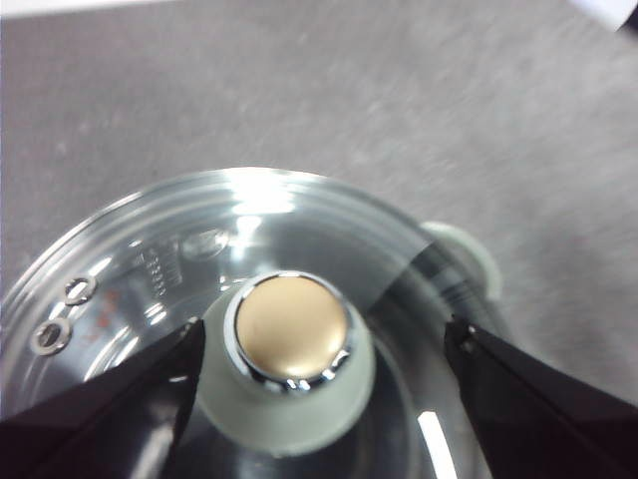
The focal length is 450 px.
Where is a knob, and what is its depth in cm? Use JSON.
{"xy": [290, 349], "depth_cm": 15.6}
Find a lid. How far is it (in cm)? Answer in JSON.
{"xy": [150, 259], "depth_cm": 24.4}
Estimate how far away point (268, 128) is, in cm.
49.1
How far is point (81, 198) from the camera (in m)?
0.400
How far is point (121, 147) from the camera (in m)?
0.440
